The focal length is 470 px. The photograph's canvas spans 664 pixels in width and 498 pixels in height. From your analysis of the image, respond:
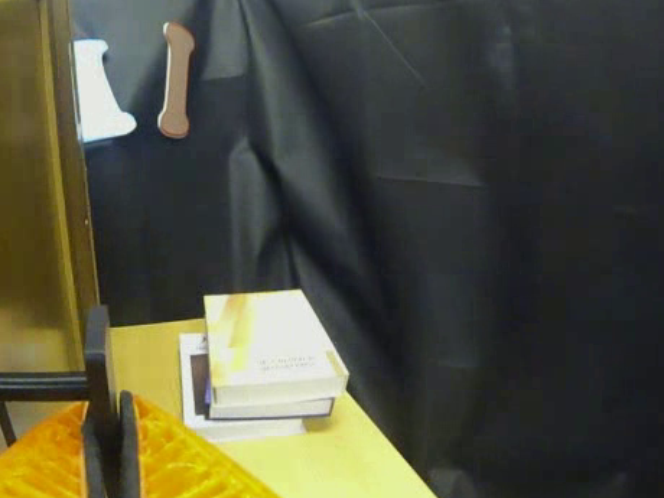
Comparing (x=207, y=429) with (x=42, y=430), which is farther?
(x=207, y=429)

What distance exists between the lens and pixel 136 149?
0.872m

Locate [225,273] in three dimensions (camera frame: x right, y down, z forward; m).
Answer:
(-0.290, 0.077, 1.256)

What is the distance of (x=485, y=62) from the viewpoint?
72.9 cm

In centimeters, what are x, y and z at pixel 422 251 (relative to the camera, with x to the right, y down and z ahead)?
(18.9, 1.0, 94.8)

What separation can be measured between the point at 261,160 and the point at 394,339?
25.97 inches

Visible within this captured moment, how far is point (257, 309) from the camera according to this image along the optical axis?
0.744 meters

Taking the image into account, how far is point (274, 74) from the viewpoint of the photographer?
48.58 inches

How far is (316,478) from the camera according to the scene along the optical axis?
0.537 m

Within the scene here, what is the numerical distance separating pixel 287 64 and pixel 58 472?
4.172 ft

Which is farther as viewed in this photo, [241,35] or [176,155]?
[241,35]

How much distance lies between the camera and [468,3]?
71.1cm

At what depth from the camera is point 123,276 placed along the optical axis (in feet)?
2.760

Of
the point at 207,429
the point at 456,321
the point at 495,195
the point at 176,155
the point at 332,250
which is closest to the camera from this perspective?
the point at 207,429

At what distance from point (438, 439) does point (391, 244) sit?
19.73 inches

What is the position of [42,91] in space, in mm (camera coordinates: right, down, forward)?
(-179, -117, 239)

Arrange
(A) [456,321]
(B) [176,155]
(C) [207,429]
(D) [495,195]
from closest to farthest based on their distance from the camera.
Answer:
(C) [207,429], (D) [495,195], (A) [456,321], (B) [176,155]

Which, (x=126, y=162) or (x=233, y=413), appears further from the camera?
(x=126, y=162)

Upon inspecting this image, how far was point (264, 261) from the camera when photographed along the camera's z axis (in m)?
1.322

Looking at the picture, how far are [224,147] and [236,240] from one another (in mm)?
292

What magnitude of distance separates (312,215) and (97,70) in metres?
0.670

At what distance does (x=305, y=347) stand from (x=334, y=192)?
611mm

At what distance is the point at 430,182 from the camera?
89.6 cm
